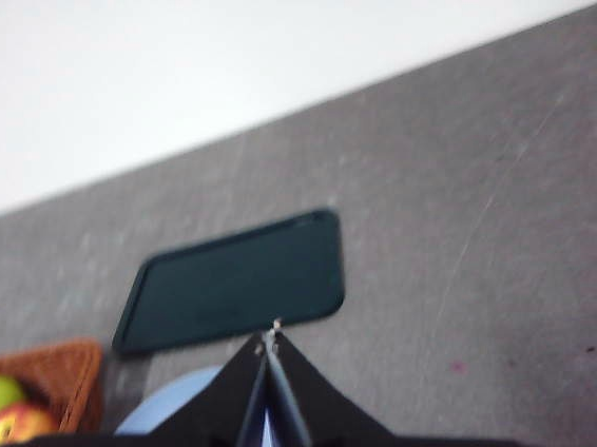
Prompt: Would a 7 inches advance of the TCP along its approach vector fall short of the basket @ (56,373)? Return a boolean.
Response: true

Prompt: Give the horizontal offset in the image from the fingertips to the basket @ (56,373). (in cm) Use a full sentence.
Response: The lateral move that lines the hand up with the basket @ (56,373) is 21.8 centimeters left.

